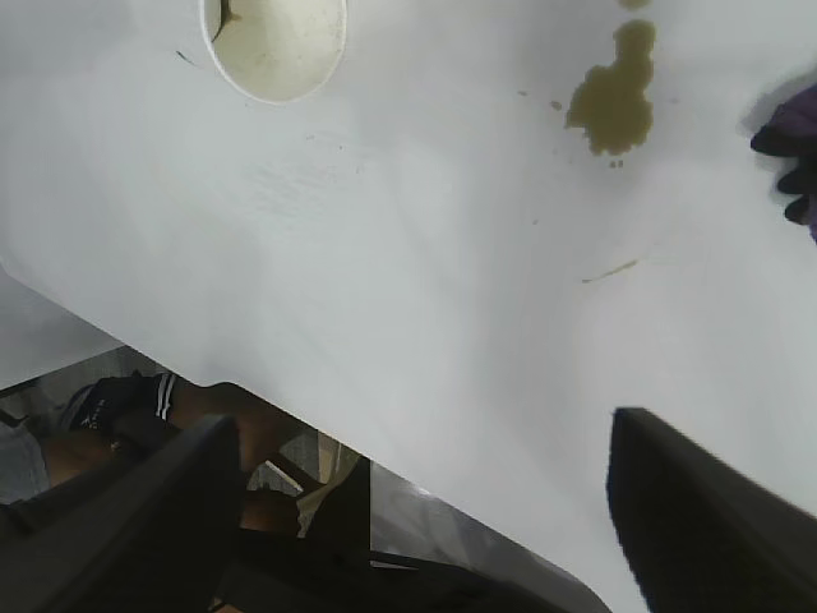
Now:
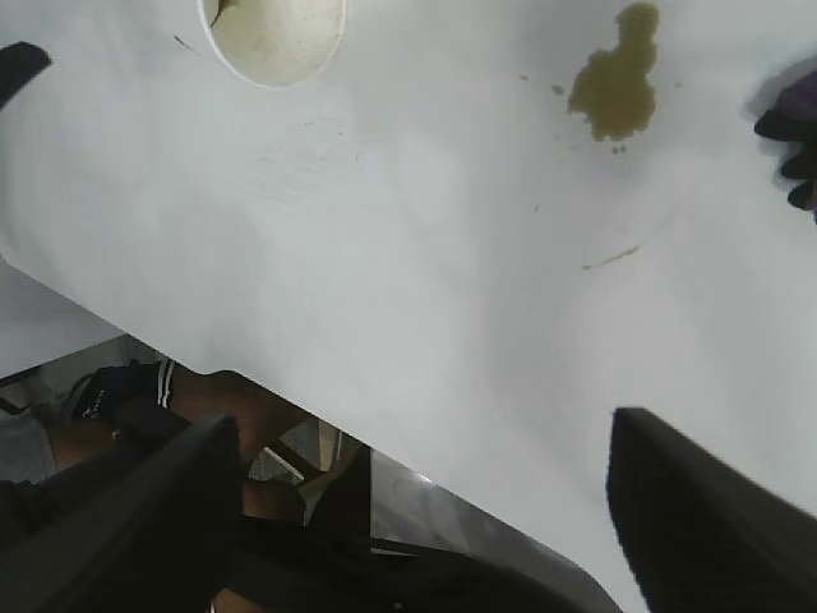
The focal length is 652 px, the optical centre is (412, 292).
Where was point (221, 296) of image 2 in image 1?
[221, 308]
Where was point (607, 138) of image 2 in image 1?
[604, 153]
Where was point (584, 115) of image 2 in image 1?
[582, 130]
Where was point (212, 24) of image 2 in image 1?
[214, 39]
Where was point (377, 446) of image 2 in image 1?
[375, 458]
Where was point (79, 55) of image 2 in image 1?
[81, 69]
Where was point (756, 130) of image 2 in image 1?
[752, 146]
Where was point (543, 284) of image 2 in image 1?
[542, 296]
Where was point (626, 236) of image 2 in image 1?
[624, 250]
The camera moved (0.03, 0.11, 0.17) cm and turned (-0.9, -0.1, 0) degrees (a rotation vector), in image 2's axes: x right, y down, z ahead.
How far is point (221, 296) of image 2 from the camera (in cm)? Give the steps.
Match in image 1: (221, 308)
Lens distortion: small
With the camera's turn undone = (221, 308) rotated by (0.9, 0.1, 0) degrees = (222, 298)
Parallax in y = 298 - 296 = 2 px, too small to triangulate
Estimated depth ≈ 48.8 cm
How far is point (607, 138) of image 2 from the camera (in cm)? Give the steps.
Match in image 1: (604, 153)
Lens distortion: small
With the camera's turn undone = (604, 153) rotated by (0.9, 0.1, 0) degrees = (606, 142)
Parallax in y = 142 - 138 = 4 px, too small to triangulate
Estimated depth ≈ 29.1 cm
